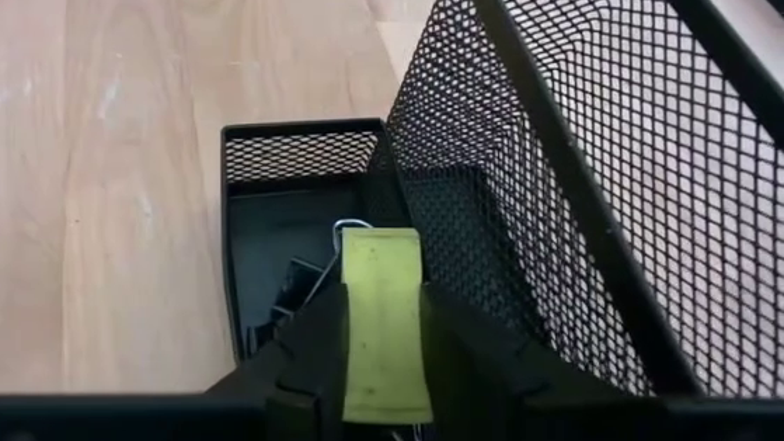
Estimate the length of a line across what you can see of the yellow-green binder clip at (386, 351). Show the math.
True size ≈ 4.4 cm
Edge pixels: (385, 227), (387, 424)
Size in pixels = √((387 − 385)² + (424 − 227)²) = 197 px
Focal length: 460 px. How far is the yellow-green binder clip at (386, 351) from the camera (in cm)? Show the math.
Distance = focal length × true size / size in pixels = 460 × 4.4 / 197 = 10.3 cm
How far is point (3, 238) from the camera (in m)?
0.15
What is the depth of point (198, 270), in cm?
15.5
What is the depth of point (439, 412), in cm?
8.9
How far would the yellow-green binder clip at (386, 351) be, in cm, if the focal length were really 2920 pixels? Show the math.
Distance = focal length × true size / size in pixels = 2920 × 4.4 / 197 = 65.2 cm
